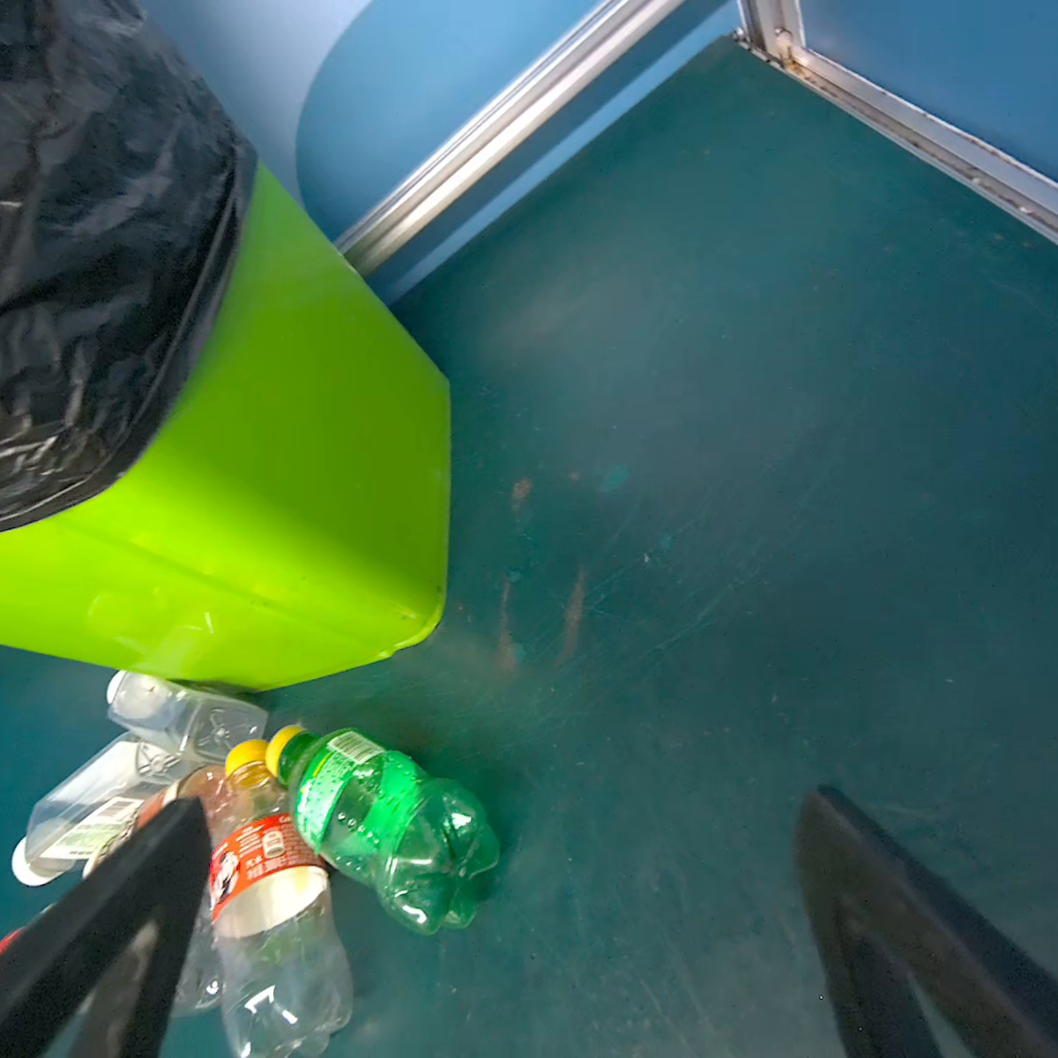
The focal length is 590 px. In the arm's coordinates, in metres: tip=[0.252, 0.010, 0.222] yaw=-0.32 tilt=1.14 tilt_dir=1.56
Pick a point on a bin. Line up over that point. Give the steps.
Bin: pixel (257, 563)
Where the gripper would land: (760, 871)
Error right in the image ~ -0.182 m
Error up in the image ~ 0.125 m
Image right, in the arm's axes = (cos(yaw), sin(yaw)) = (cos(-0.32), sin(-0.32)) = (0.949, -0.315)
Image up, in the arm's axes = (-sin(yaw), cos(yaw)) = (0.315, 0.949)
Move = error right * image right + error up * image up = -0.182 * (0.949, -0.315) + 0.125 * (0.315, 0.949) = (-0.133, 0.176) m
Target = tip + move = (0.252, 0.010) + (-0.133, 0.176) = (0.119, 0.186) m
Length of the move = sqrt((-0.133)**2 + 0.176**2) = 0.221 m
Lined up to begin with (within 0.02 m)? 0.221 >= 0.02, so no
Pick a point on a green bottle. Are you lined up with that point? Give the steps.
Green bottle: pixel (398, 828)
Where the gripper would land: (760, 871)
Error right in the image ~ -0.148 m
Error up in the image ~ 0.018 m
Image right, in the arm's axes = (cos(yaw), sin(yaw)) = (cos(-0.32), sin(-0.32)) = (0.949, -0.315)
Image up, in the arm's axes = (-sin(yaw), cos(yaw)) = (0.315, 0.949)
Move = error right * image right + error up * image up = -0.148 * (0.949, -0.315) + 0.018 * (0.315, 0.949) = (-0.135, 0.064) m
Target = tip + move = (0.252, 0.010) + (-0.135, 0.064) = (0.117, 0.074) m
Length of the move = sqrt((-0.135)**2 + 0.064**2) = 0.149 m
Lined up (within 0.02 m)? 0.149 >= 0.02, so no
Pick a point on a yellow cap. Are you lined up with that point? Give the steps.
Yellow cap: pixel (280, 740)
Where the gripper would land: (760, 871)
Error right in the image ~ -0.262 m
Error up in the image ~ 0.072 m
Image right, in the arm's axes = (cos(yaw), sin(yaw)) = (cos(-0.32), sin(-0.32)) = (0.949, -0.315)
Image up, in the arm's axes = (-sin(yaw), cos(yaw)) = (0.315, 0.949)
Move = error right * image right + error up * image up = -0.262 * (0.949, -0.315) + 0.072 * (0.315, 0.949) = (-0.226, 0.151) m
Target = tip + move = (0.252, 0.010) + (-0.226, 0.151) = (0.026, 0.161) m
Length of the move = sqrt((-0.226)**2 + 0.151**2) = 0.272 m
Lined up (within 0.02 m)? 0.272 >= 0.02, so no
